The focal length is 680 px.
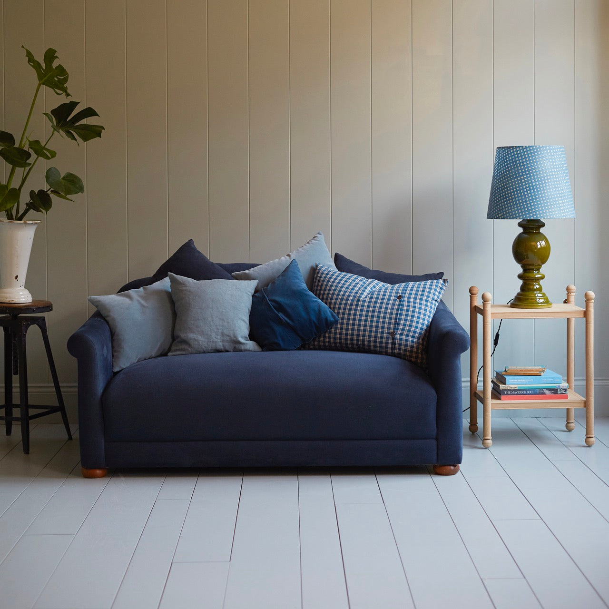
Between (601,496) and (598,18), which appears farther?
(598,18)

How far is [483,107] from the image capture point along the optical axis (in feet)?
12.3

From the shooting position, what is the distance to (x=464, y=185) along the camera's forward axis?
3799mm

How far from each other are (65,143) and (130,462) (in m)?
1.87

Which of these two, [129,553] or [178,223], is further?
[178,223]

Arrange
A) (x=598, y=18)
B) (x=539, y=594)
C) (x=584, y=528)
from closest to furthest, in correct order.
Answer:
(x=539, y=594) < (x=584, y=528) < (x=598, y=18)

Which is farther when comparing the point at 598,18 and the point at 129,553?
the point at 598,18

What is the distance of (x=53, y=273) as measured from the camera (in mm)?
3818

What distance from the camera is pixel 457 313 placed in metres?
3.88

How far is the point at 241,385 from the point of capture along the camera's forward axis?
9.41ft

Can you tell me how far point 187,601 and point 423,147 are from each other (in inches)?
108

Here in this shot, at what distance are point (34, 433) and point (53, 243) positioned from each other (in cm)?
105

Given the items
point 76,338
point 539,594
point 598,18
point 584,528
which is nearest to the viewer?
point 539,594

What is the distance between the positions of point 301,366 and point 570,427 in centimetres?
157

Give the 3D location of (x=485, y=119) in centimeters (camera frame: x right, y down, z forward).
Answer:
(101, -103, 377)

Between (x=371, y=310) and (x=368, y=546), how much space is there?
124cm

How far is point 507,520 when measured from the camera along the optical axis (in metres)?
2.43

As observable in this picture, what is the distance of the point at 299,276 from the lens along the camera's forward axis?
11.0 feet

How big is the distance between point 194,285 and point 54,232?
3.46ft

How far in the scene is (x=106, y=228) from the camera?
12.5ft

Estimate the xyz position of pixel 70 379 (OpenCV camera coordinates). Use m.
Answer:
(-1.34, 0.43, 3.88)

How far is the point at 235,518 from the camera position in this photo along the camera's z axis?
8.11 ft

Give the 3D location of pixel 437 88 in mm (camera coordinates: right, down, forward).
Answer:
(739, -1196, 3754)
